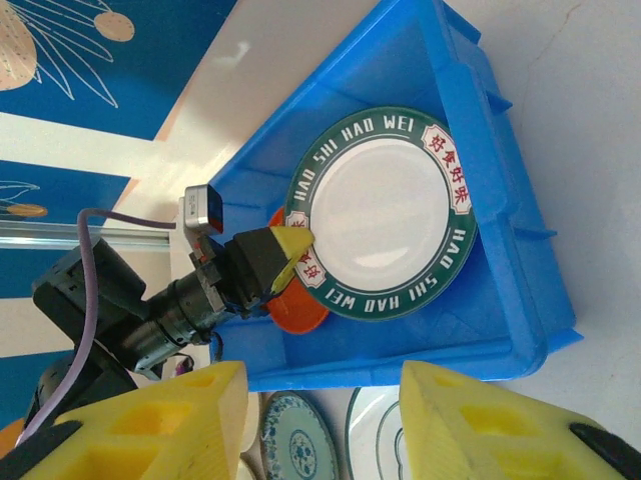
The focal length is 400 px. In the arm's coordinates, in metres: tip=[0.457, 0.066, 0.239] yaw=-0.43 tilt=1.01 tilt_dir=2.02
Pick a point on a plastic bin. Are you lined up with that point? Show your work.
Plastic bin: at (361, 81)
Going straight down, the gripper lands at: (614, 322)
Gap right in the image ≈ -0.140 m
Gap up in the image ≈ 0.185 m
Image right, in the arm's axes = (cos(yaw), sin(yaw)) = (cos(-0.43), sin(-0.43)) = (0.909, -0.417)
Image up, in the arm's axes = (-sin(yaw), cos(yaw)) = (0.417, 0.909)
Move = gap right × image right + gap up × image up = -0.140 × (0.909, -0.417) + 0.185 × (0.417, 0.909) = (-0.050, 0.227) m
Goal = tip + move = (0.457, 0.066) + (-0.050, 0.227) = (0.407, 0.293) m
Length of the move = √((-0.050)² + 0.227²) = 0.232 m
Lined up (within 0.02 m)? 0.232 ≥ 0.02, so no
